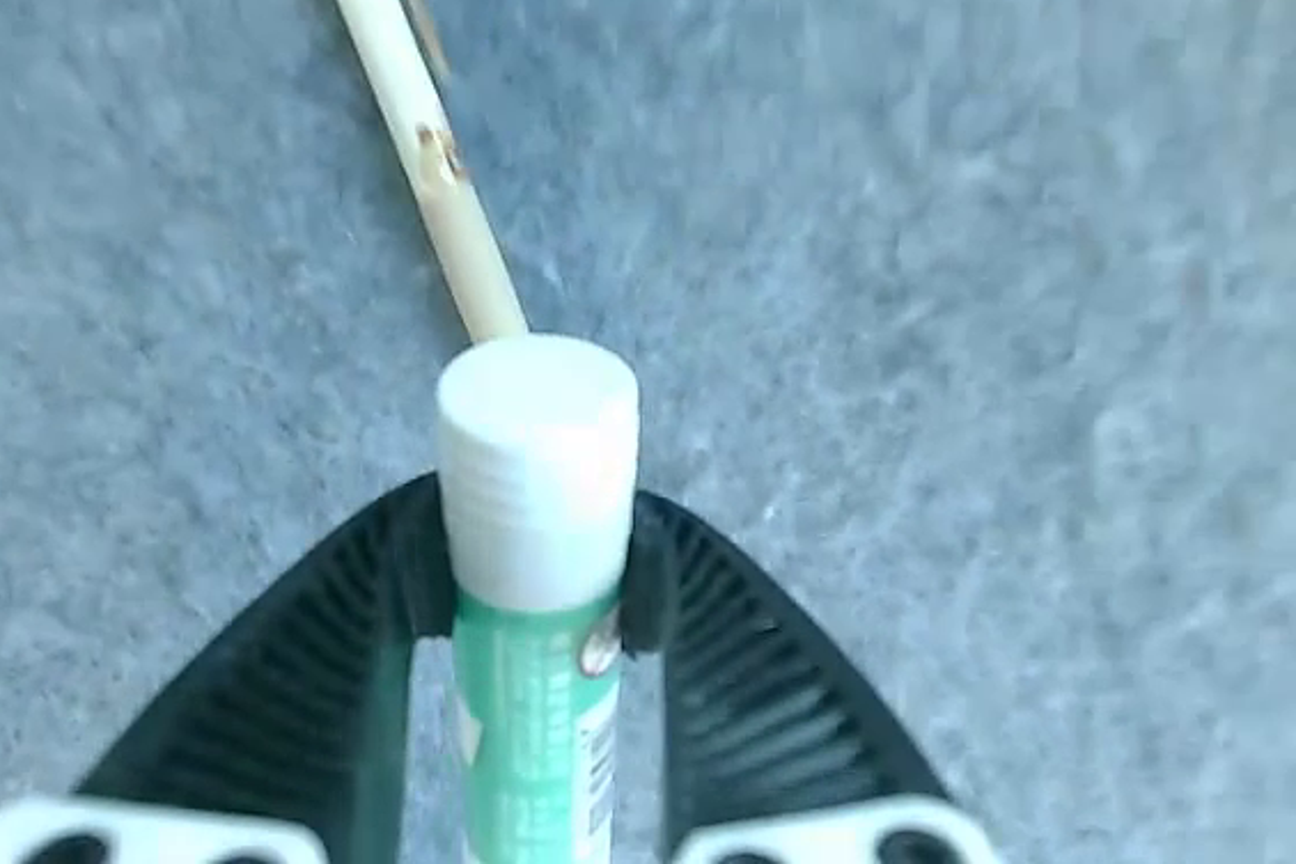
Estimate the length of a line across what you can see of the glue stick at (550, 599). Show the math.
Actual size ≈ 1.8 cm
Endpoints: (459, 599), (618, 599)
Apparent size = 618 - 459 = 159 px
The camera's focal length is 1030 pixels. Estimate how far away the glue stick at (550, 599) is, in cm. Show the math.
Distance from the camera = focal length × actual size / apparent size = 1030 × 1.8 / 159 = 11.7 cm
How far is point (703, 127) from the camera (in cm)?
20.0
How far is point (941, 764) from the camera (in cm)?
21.7
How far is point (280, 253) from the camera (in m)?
0.193
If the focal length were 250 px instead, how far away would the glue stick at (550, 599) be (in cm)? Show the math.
Distance from the camera = focal length × actual size / apparent size = 250 × 1.8 / 159 = 2.8 cm
